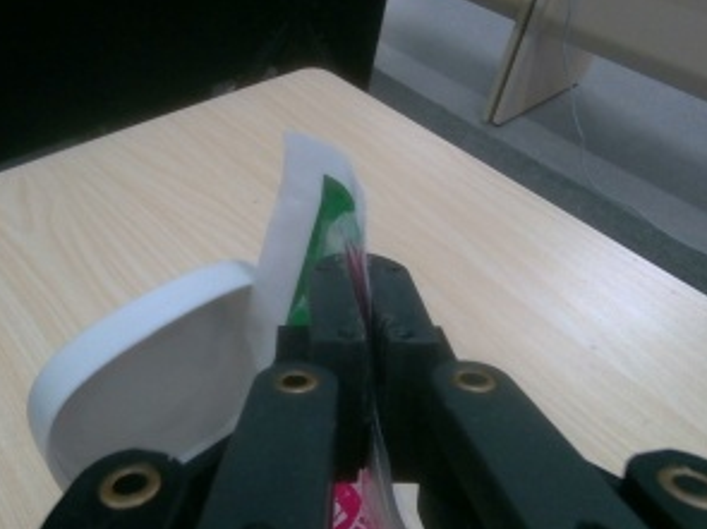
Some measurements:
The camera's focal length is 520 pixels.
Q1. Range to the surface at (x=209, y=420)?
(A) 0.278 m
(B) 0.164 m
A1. B

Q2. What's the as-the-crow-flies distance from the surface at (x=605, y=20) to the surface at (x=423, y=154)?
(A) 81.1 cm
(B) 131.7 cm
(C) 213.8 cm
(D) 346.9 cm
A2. B

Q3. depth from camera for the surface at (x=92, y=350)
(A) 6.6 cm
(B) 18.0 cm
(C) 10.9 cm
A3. C

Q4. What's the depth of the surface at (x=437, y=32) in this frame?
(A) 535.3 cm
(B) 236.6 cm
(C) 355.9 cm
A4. B

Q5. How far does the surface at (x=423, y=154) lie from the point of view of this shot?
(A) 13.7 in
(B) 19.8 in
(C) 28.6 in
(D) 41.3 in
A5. B

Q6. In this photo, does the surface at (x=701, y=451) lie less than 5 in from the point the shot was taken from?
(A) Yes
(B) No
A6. B

